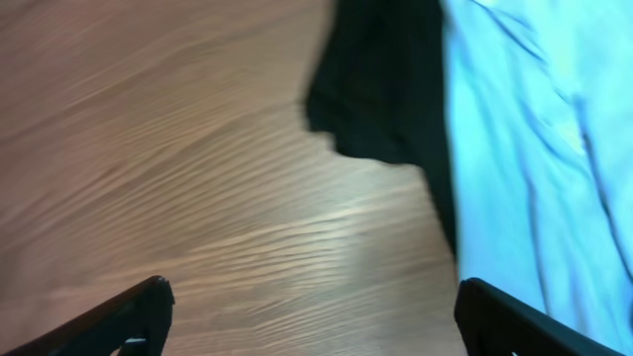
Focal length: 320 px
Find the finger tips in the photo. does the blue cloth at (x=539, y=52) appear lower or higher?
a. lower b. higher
b.
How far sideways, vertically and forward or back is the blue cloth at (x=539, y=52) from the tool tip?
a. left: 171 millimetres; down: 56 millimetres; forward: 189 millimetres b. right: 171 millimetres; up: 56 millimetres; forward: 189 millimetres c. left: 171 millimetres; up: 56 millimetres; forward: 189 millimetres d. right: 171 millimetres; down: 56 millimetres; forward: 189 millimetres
b.
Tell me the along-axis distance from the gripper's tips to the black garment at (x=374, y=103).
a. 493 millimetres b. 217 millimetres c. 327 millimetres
b.
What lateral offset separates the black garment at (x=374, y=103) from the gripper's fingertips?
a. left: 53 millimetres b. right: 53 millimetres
b.
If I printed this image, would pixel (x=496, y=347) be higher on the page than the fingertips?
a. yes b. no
b.
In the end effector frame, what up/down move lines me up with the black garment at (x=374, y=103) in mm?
Up: 12 millimetres
